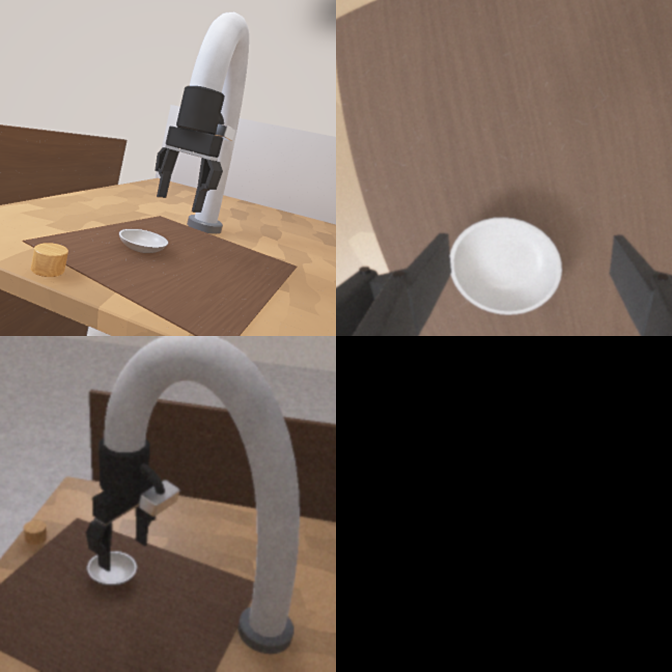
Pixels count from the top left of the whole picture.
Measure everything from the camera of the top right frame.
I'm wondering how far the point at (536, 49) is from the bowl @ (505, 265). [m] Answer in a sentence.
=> The distance separating the bowl @ (505, 265) and the point at (536, 49) is roughly 0.179 m.
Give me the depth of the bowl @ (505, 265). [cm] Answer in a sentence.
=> The bowl @ (505, 265) appears at a camera distance of 23.8 cm.
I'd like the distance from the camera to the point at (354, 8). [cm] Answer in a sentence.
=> Relative to the camera, the point at (354, 8) sits at a depth of 22.0 cm.
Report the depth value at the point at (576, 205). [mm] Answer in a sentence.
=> In camera coordinates, the point at (576, 205) has a depth of 227 mm.
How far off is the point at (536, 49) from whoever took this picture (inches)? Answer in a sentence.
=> The z-distance from the camera to the point at (536, 49) is 8.3 in.
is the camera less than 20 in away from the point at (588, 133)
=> Yep
